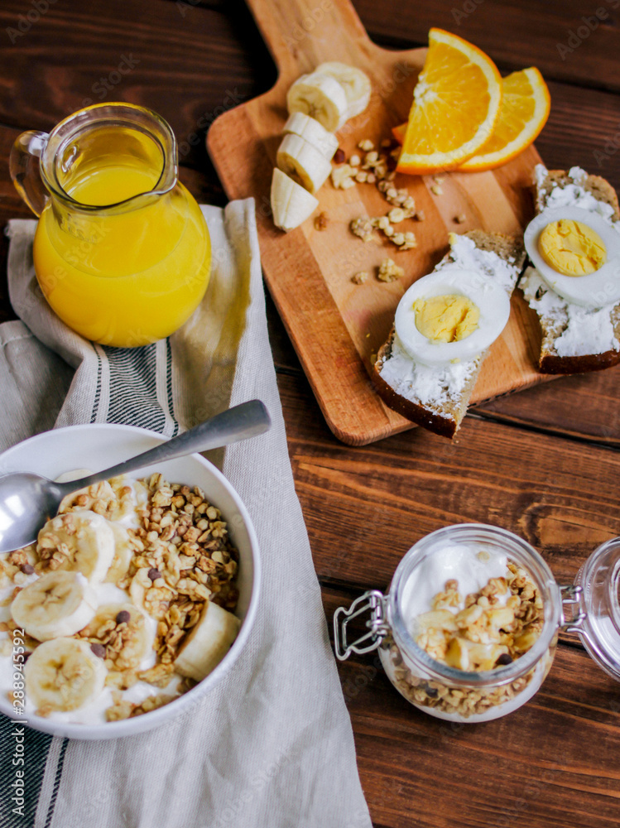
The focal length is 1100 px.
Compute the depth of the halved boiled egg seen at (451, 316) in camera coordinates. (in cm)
about 51.7 cm
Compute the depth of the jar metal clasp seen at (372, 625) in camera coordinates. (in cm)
about 46.7 cm
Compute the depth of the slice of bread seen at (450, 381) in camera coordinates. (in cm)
about 51.9 cm
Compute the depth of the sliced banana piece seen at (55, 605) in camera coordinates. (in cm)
about 43.4 cm
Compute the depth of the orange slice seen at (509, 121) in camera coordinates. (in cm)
about 57.3 cm
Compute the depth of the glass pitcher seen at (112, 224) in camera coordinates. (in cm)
about 46.4 cm
